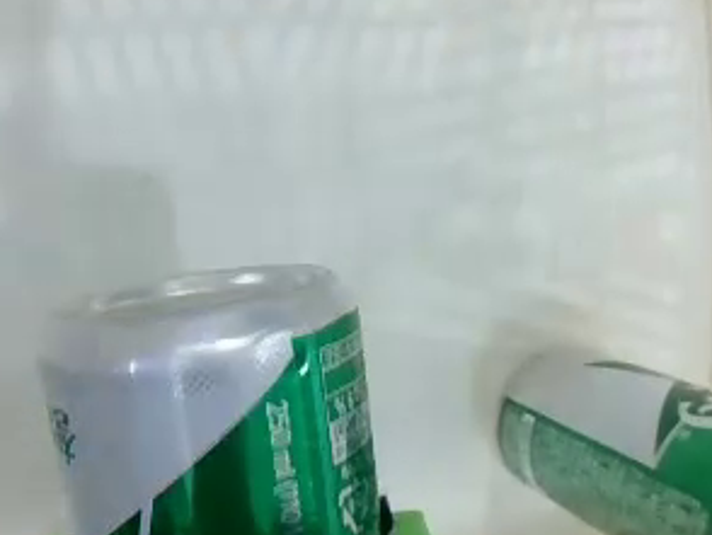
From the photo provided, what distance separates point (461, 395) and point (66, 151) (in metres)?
0.15

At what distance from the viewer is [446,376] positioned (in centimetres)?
28.6

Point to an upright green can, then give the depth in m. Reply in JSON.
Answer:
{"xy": [221, 492], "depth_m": 0.105}

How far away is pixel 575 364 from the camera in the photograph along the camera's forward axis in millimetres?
285

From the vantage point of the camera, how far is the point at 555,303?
0.30m

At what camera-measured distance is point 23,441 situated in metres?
0.24

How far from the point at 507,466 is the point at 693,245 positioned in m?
0.11

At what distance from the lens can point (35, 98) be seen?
227mm

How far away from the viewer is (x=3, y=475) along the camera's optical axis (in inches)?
9.24

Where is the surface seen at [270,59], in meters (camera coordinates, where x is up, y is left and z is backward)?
(0.061, 0.024, -0.251)

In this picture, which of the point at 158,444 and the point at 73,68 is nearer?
the point at 158,444

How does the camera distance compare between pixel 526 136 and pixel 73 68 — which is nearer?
pixel 73 68

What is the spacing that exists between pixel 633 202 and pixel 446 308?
0.08 meters

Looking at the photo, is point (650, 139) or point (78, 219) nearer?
point (78, 219)

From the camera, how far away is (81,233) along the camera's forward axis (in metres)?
0.24

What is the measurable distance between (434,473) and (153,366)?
0.654 feet

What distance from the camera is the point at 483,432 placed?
0.29 meters

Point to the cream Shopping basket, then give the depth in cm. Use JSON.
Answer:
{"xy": [170, 102], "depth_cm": 24.2}

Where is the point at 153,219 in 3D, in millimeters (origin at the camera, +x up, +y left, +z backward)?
(14, 57, -244)
